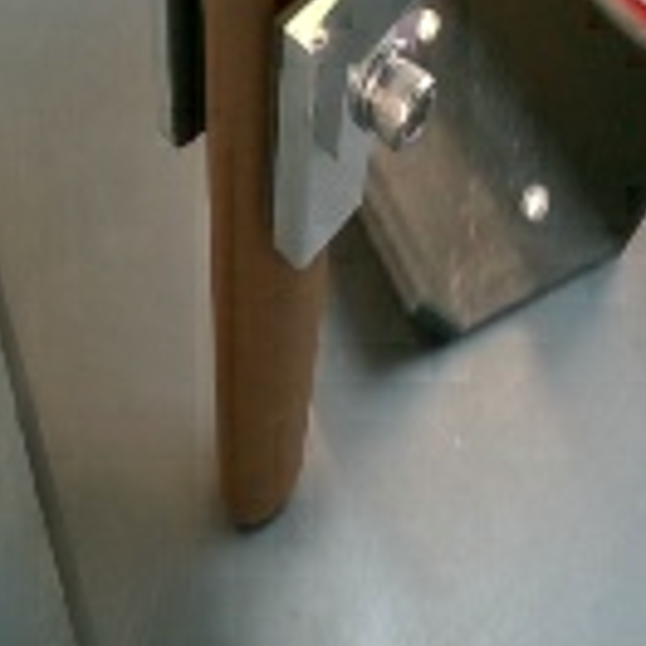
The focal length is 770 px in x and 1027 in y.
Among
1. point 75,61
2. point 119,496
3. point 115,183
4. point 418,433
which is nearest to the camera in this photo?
point 119,496

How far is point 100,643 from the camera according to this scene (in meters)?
0.219

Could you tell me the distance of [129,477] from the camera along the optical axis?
0.241 metres

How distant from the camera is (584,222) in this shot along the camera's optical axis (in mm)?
301

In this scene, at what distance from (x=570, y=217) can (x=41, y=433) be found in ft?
0.661

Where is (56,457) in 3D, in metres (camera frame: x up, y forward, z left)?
(-0.033, 0.239, 0.086)

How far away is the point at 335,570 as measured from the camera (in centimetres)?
24.0

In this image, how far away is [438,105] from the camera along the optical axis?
314 millimetres

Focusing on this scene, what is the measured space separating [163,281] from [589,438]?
152mm

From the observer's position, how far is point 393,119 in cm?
12.0

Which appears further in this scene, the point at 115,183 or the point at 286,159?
the point at 115,183

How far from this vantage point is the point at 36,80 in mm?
299

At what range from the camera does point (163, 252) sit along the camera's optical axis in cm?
27.6

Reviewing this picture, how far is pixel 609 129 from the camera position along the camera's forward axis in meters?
0.288

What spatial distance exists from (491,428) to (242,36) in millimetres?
170

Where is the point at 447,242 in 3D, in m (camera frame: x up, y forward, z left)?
(0.022, 0.287, -0.045)

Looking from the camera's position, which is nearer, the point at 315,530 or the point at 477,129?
the point at 315,530

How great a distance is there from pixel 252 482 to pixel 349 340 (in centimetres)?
6.6

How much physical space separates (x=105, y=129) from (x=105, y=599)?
0.141 metres

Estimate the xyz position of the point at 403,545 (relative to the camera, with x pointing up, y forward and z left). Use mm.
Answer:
(-52, 246, -25)

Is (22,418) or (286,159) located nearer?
(286,159)

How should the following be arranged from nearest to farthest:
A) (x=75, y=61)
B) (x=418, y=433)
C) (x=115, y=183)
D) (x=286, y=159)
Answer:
(x=286, y=159) < (x=418, y=433) < (x=115, y=183) < (x=75, y=61)

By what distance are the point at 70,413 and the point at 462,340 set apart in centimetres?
13.8
